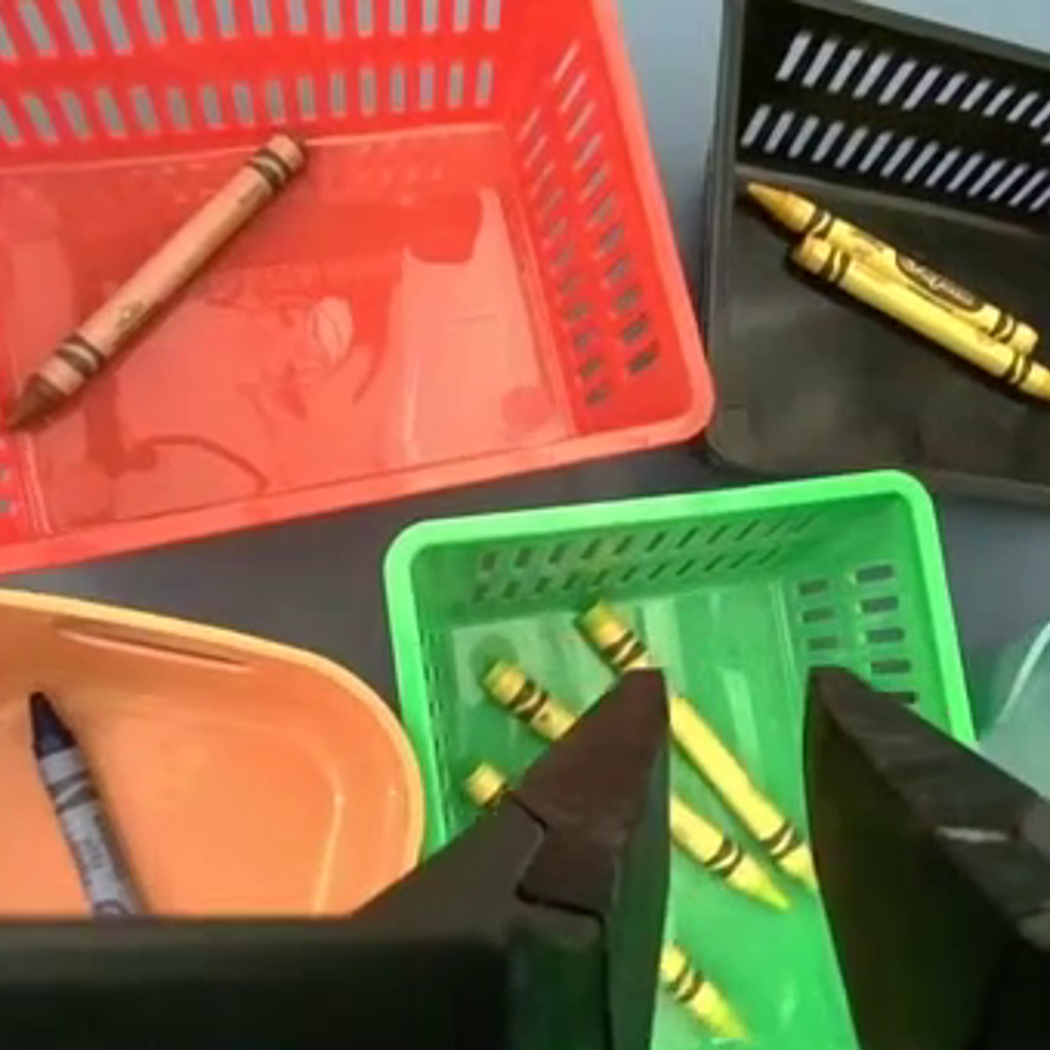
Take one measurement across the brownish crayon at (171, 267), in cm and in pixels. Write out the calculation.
Physical span ~ 9.0 cm
Edges: (12, 427), (300, 139)
Span in the image = sqrt((300 - 12)**2 + (427 - 139)**2) = 407 px
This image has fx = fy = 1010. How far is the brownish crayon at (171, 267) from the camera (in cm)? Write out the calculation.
Depth = focal length * physical span / span in the image = 1010 * 9.0 / 407 = 22.3 cm
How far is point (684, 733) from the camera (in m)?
0.239
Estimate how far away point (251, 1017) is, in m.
0.035
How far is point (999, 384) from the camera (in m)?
0.283
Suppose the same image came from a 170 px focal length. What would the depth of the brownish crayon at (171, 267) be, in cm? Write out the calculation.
Depth = focal length * physical span / span in the image = 170 * 9.0 / 407 = 3.8 cm
